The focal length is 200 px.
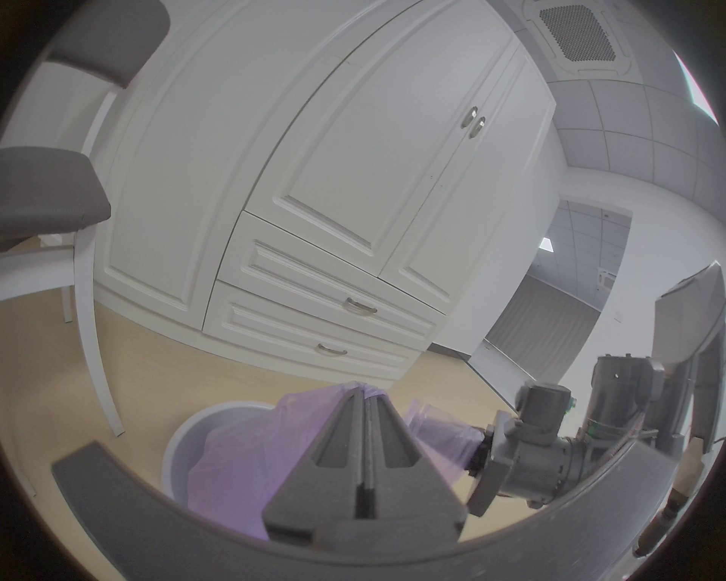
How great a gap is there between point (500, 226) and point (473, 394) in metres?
1.34

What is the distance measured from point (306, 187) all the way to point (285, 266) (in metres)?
0.20

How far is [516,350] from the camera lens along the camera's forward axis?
4.77 meters

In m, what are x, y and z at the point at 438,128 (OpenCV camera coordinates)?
(0.215, -0.466, 0.434)

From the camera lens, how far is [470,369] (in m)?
1.96

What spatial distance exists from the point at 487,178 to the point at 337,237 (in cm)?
57.1

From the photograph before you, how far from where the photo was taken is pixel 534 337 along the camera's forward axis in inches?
175.62

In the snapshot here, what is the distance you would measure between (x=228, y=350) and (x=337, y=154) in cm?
62.7

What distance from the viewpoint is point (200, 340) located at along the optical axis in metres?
0.47

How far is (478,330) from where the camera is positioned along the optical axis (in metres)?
1.97

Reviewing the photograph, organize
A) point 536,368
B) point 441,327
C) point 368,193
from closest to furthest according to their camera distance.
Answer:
point 368,193 → point 441,327 → point 536,368

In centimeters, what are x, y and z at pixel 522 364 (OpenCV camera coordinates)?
(457.2, 206.5, 442.6)

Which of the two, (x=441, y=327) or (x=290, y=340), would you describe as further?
(x=441, y=327)

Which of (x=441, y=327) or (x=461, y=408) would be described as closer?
(x=441, y=327)

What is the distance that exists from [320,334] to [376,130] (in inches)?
23.31

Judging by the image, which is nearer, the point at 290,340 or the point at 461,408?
the point at 290,340

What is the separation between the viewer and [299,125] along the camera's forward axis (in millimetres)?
341

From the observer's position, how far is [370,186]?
45.9cm

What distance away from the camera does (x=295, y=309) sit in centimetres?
53.4

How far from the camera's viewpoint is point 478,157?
0.51m

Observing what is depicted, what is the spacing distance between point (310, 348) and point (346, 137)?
1.986 ft

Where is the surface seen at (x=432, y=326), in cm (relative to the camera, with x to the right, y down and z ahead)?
(27.8, 13.9, 75.2)

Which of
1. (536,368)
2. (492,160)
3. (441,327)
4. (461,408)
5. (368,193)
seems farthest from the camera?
(536,368)
